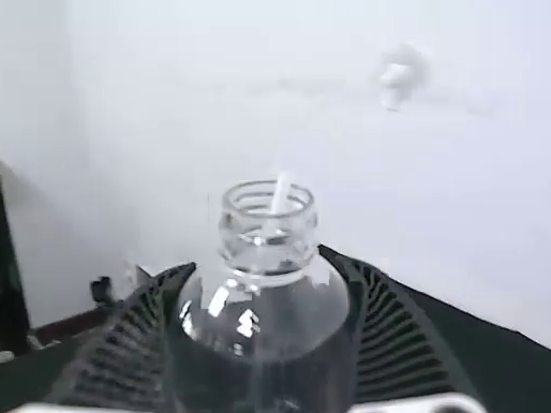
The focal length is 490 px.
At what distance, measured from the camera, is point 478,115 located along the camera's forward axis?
19.14 inches

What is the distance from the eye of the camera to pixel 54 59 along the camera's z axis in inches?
52.82

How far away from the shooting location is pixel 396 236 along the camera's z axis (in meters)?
0.621

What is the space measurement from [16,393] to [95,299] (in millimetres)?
1280

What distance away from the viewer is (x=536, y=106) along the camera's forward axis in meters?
0.440

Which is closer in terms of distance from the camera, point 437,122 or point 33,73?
point 437,122

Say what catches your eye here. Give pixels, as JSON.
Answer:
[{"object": "clear bottle", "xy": [268, 224]}]

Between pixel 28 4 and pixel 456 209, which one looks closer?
pixel 456 209

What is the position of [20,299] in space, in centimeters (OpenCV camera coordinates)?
(-80.3, 29.3, 158.4)

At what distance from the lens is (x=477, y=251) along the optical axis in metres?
0.531

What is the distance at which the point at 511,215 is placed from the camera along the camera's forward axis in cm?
48.8

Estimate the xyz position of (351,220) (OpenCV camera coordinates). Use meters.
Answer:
(0.105, 0.019, 0.678)

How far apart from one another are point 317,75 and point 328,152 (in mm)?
106

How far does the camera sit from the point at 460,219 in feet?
1.766

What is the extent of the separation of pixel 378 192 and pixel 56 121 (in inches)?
44.31

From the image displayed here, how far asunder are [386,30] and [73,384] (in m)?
0.529

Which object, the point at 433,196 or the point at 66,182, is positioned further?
the point at 66,182

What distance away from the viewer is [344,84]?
0.608 m
